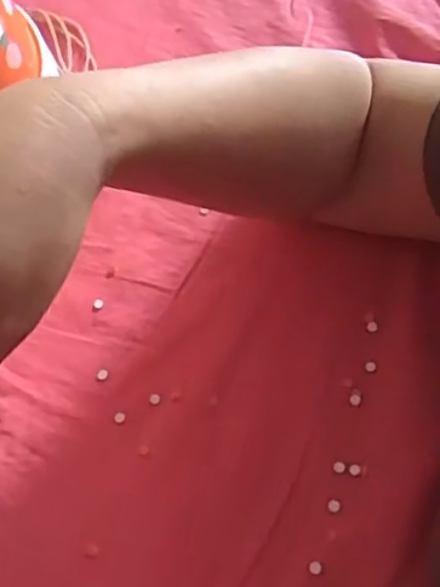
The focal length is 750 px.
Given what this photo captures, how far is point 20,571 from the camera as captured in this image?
1.174 feet

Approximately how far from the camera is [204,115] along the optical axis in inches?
11.12

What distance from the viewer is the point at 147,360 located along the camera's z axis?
0.395 metres

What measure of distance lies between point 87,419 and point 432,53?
30.5 cm

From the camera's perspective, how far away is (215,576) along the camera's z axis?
0.349 m

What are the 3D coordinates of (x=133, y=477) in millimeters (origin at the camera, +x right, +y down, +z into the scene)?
(-41, 88, 371)

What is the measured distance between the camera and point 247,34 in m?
0.488

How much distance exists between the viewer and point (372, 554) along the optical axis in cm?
34.5

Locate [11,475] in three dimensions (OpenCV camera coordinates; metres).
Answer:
(-0.101, 0.087, 0.376)

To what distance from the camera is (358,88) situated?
35.0 cm

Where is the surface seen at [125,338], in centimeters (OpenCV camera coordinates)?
(-5.0, 2.3, 40.2)

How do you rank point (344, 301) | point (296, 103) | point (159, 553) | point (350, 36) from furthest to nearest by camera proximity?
point (350, 36) → point (344, 301) → point (159, 553) → point (296, 103)

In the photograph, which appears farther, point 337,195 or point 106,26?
point 106,26

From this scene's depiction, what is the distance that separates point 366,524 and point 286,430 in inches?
2.21

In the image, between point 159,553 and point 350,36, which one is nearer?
point 159,553

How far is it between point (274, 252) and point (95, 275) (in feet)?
0.329

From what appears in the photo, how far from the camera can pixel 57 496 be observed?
0.370 metres

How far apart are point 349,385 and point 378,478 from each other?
47mm

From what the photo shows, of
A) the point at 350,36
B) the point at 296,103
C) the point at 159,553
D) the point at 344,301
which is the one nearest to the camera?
the point at 296,103

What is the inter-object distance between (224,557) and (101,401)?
0.097 meters

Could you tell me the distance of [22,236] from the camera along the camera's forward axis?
0.716 ft

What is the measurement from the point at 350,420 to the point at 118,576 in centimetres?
12.9

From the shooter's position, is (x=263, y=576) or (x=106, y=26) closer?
(x=263, y=576)
